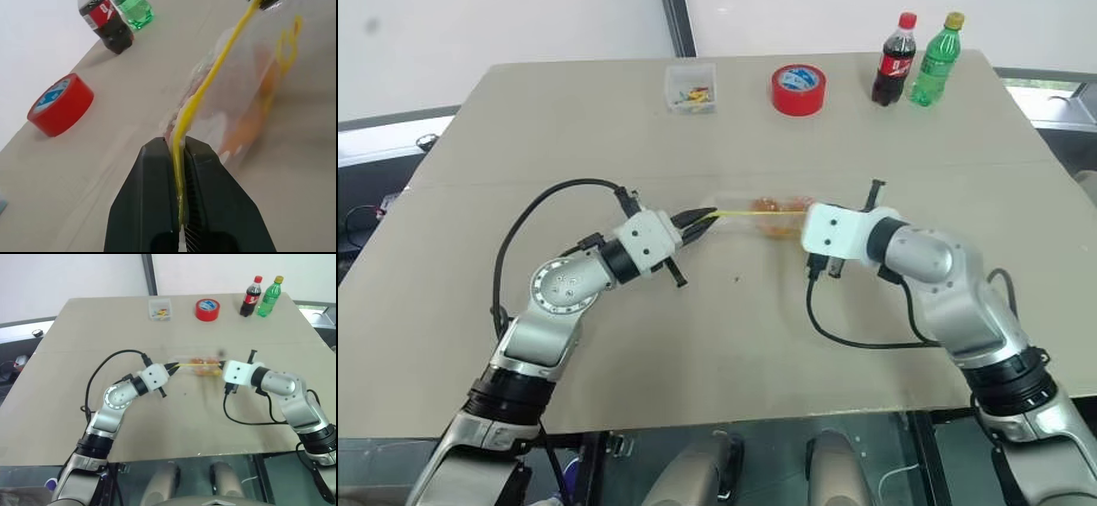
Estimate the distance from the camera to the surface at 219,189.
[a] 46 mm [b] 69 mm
[b] 69 mm
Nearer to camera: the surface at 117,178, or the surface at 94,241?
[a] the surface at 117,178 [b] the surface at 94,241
[b] the surface at 94,241
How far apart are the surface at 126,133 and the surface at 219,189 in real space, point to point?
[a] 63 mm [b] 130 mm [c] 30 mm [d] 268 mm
[d] 268 mm
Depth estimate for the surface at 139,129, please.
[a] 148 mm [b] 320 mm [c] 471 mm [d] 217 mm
[b] 320 mm
